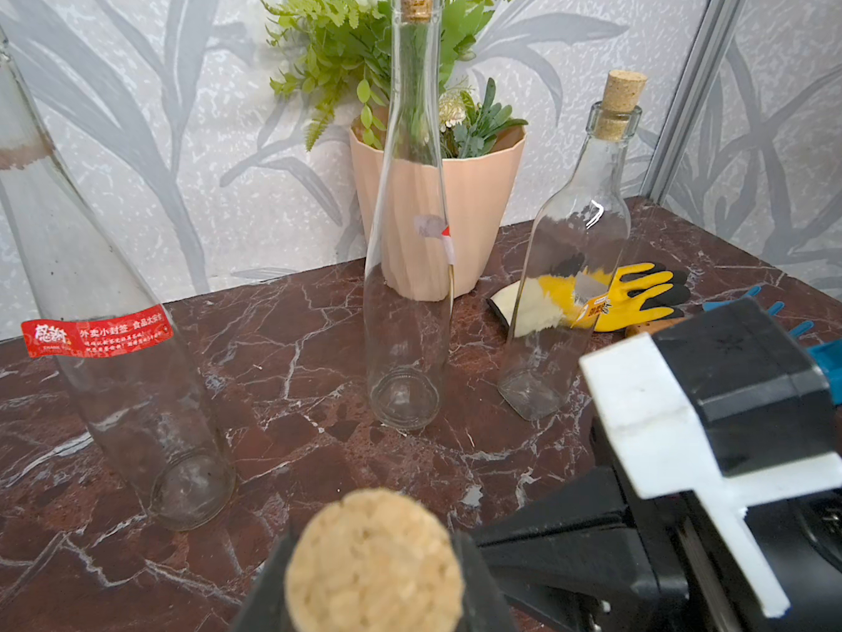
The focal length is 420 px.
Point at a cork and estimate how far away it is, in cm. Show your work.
Position in the image: (373, 582)
Endpoints: (284, 592), (462, 592)
Size in the image = 462 − 284 = 178 px
Real size ≈ 2.8 cm
Depth = focal length × real size ÷ size in the image = 420 × 2.8 ÷ 178 = 6.6 cm
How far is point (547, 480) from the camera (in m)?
0.364
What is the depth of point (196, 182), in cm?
51.8
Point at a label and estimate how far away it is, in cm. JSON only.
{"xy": [114, 337], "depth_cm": 22.9}
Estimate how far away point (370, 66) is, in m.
0.435
